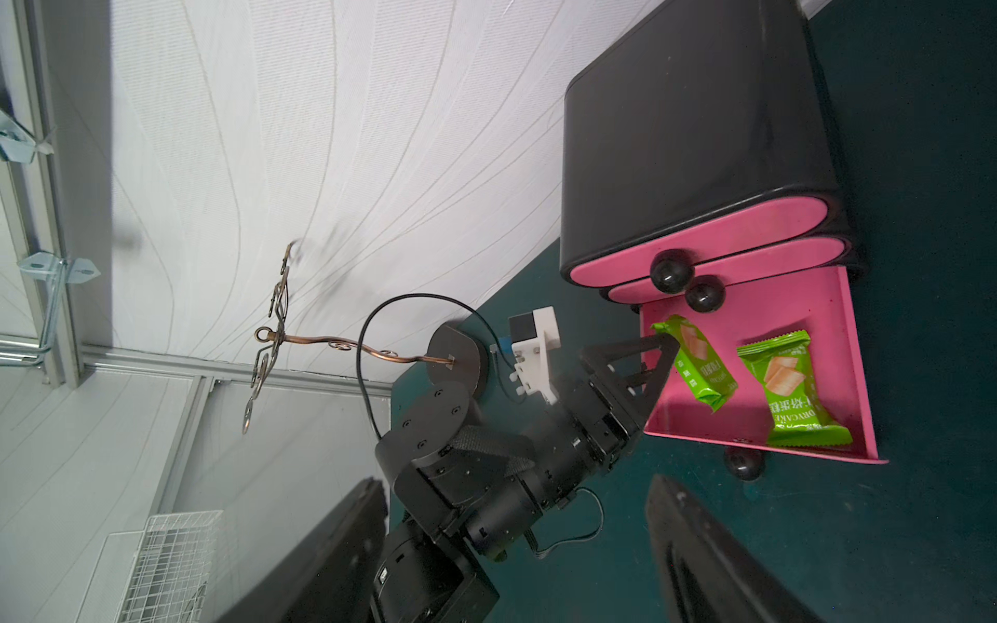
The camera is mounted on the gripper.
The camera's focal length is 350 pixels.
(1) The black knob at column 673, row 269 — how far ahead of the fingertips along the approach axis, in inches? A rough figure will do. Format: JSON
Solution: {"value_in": 7}
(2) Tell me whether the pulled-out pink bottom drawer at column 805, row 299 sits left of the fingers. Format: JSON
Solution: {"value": false}
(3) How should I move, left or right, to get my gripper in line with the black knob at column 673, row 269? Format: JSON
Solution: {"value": "right"}
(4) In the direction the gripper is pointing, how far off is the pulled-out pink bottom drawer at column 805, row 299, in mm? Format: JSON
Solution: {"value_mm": 219}
